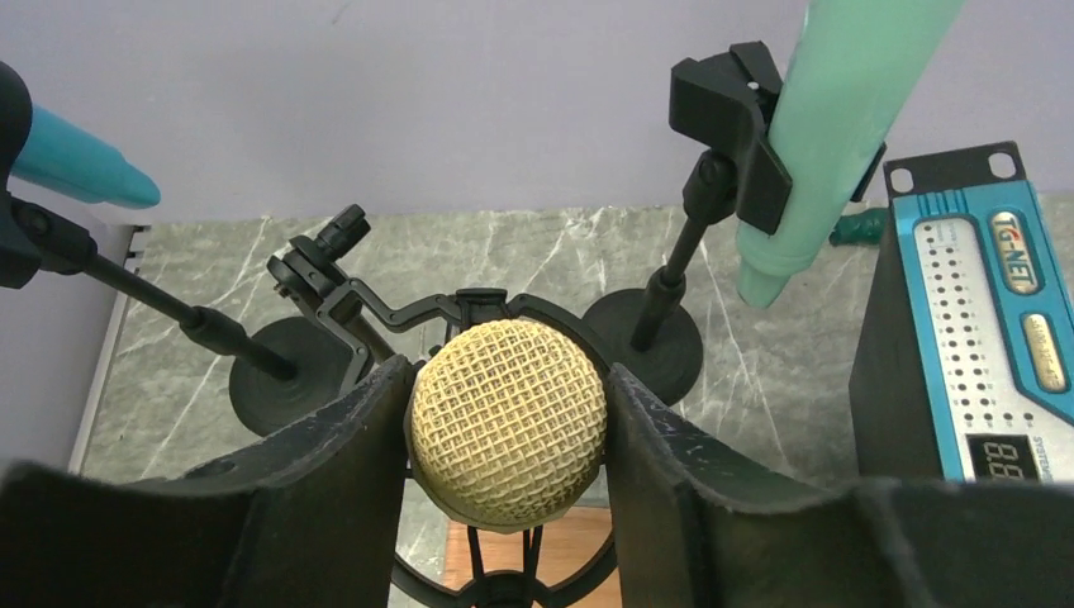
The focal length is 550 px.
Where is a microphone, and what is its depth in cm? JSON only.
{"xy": [508, 405], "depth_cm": 11.7}
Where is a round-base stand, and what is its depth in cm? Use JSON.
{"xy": [665, 366], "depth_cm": 45.5}
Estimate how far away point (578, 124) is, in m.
0.43
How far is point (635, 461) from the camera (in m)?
0.10
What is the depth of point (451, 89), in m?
0.40
